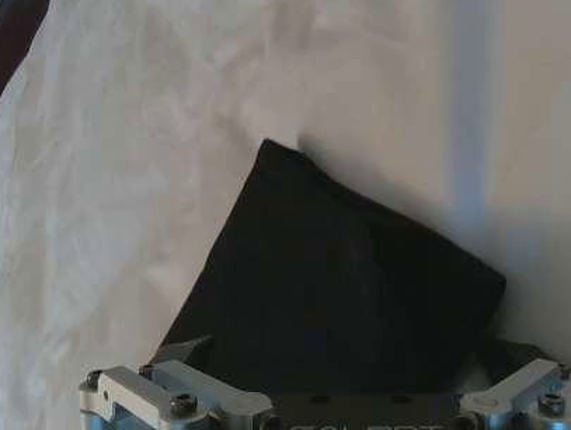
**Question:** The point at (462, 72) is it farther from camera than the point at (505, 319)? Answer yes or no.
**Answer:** Yes.

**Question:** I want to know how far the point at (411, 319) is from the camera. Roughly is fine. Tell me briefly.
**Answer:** It's roughly 8 in from the lens.

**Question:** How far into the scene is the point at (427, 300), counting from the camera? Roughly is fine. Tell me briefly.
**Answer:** It's 8 in away.

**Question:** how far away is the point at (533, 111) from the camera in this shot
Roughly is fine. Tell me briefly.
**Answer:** Approximately 8 in.

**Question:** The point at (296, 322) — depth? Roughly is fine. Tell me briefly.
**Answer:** About 9 in from the camera.

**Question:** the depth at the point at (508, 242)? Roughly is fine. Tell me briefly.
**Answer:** Around 7 in.

